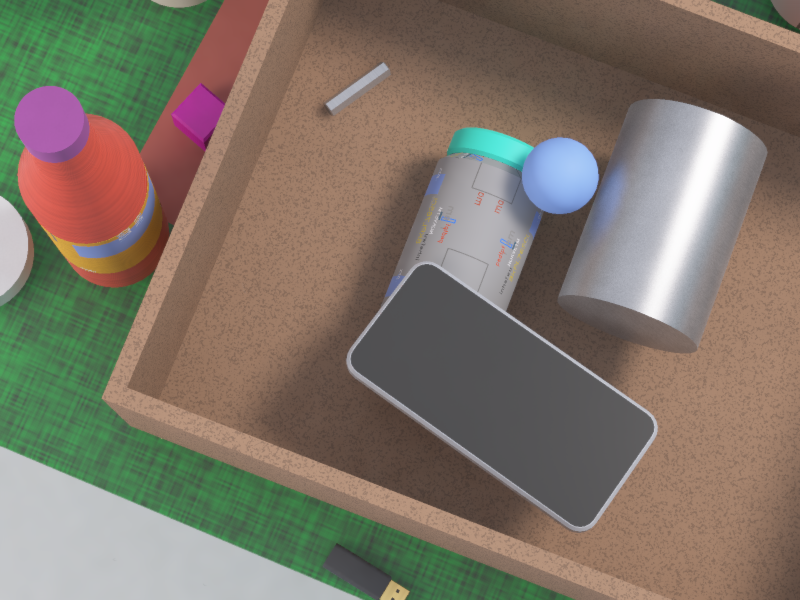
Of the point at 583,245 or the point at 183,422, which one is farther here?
the point at 583,245

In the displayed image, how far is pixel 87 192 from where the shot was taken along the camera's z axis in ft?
2.714

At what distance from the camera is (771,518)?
976 mm

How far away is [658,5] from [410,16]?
0.550 ft

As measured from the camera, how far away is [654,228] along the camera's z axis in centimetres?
90.0

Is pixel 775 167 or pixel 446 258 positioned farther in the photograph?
pixel 775 167

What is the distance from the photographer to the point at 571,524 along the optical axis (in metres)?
0.888

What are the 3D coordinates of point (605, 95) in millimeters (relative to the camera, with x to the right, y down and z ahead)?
(117, -117, 1017)

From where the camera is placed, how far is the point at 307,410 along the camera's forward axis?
97.9 cm

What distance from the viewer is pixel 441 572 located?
38.13 inches

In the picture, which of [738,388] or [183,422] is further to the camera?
[738,388]

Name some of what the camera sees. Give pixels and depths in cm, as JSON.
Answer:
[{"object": "block", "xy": [199, 115], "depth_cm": 98.5}, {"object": "ball", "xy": [560, 175], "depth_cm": 91.4}]

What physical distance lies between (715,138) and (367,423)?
244 mm

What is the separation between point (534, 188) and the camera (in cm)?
92.2

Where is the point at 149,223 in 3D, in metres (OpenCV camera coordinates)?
(-0.129, -0.039, 0.916)

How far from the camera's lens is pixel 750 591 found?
3.179ft

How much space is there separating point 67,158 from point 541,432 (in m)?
0.280
